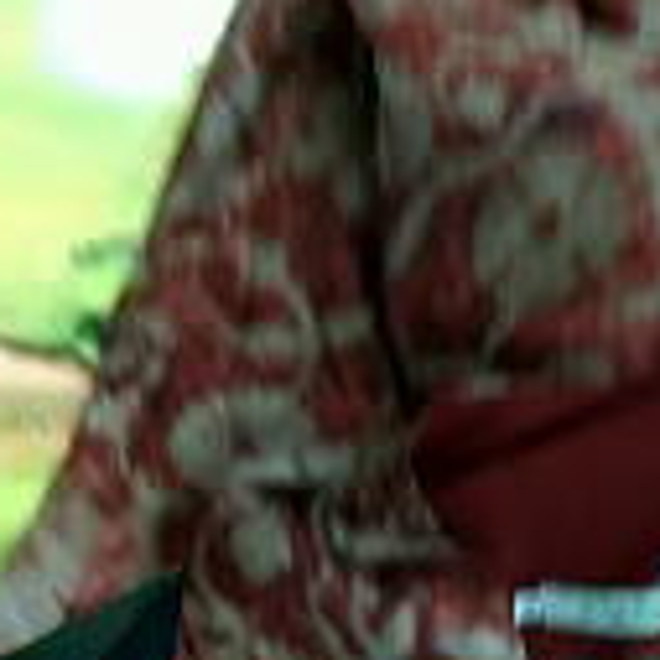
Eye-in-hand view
Let me know the depth of the point at (210, 148).
[A] 573 millimetres
[B] 384 millimetres
[C] 855 millimetres
=> B
I want to know how far the point at (7, 610) is from the camera.
[A] 342 millimetres
[B] 112 millimetres
[C] 196 millimetres
=> A
Could you work out the distance between the point at (569, 444) and the point at (64, 459)?
[A] 408 millimetres
[B] 240 millimetres
[C] 693 millimetres
[D] 141 millimetres
=> D
How far does the point at (569, 444) lie from the point of view of this shot?
[A] 104 millimetres
[B] 190 millimetres
[C] 348 millimetres
[D] 57 millimetres
=> C
Distance from camera to the point at (64, 459): does it exceed 500 millimetres?
[A] No
[B] Yes
=> A
Tell me the distance from the viewpoint to the point at (189, 350).
[A] 363 millimetres
[B] 105 millimetres
[C] 195 millimetres
=> A
